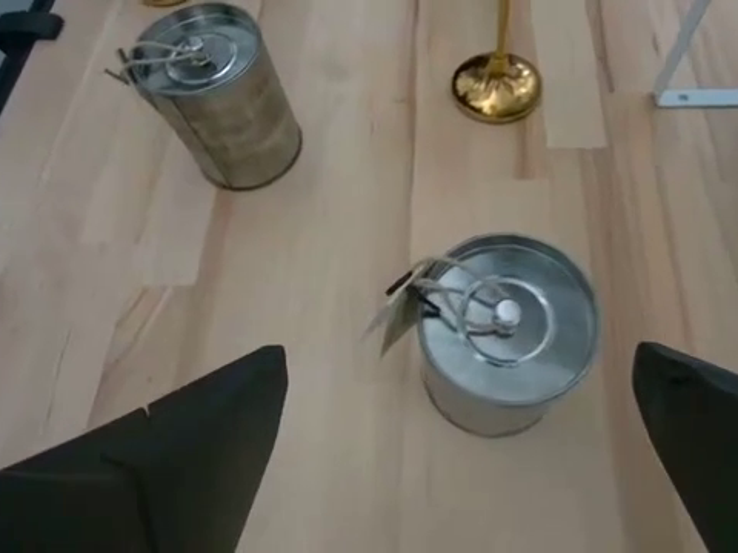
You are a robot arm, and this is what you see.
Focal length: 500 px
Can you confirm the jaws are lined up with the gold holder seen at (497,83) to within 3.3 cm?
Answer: no
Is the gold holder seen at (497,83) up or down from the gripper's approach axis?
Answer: up
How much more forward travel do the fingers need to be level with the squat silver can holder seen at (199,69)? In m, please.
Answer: 0.206 m
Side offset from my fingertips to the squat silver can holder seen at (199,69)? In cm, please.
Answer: left 13.2 cm
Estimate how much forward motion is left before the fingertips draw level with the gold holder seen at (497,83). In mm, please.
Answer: 296 mm
